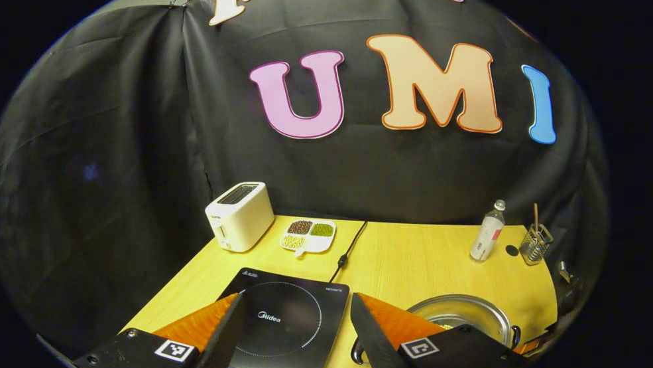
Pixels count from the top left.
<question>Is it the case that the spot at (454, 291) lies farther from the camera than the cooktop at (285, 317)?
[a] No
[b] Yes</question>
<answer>[b] Yes</answer>
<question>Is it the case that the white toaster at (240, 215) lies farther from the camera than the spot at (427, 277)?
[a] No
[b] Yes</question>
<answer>[b] Yes</answer>
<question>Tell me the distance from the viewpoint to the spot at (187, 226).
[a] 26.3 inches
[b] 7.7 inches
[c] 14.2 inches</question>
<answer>[a] 26.3 inches</answer>
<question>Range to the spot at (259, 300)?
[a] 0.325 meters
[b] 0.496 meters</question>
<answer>[a] 0.325 meters</answer>
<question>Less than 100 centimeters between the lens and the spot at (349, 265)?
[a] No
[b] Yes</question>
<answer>[b] Yes</answer>
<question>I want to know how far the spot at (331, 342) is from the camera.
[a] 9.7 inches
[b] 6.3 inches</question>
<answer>[a] 9.7 inches</answer>
